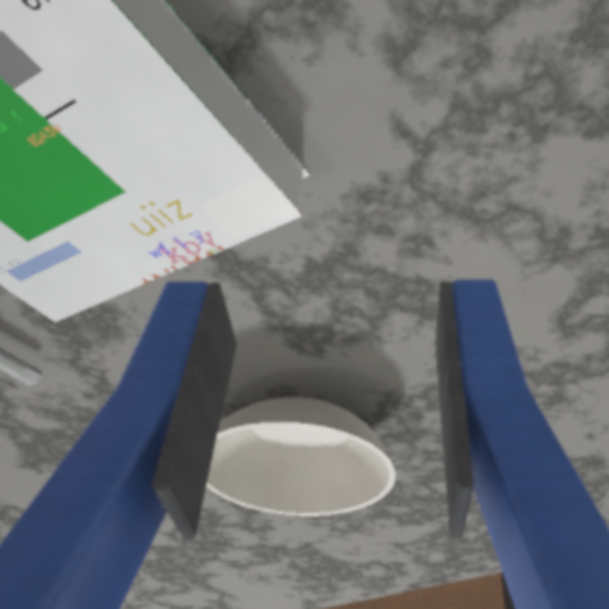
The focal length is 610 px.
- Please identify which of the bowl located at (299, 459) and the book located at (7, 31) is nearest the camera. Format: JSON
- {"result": "book"}
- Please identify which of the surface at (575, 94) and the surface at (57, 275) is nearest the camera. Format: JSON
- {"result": "surface at (575, 94)"}
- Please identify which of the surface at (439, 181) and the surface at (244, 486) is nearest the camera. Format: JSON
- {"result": "surface at (439, 181)"}
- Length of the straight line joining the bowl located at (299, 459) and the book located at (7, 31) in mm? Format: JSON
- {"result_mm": 327}
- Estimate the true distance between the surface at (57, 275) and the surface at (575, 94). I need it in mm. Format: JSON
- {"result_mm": 230}
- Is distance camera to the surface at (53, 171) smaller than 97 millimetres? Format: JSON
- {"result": false}
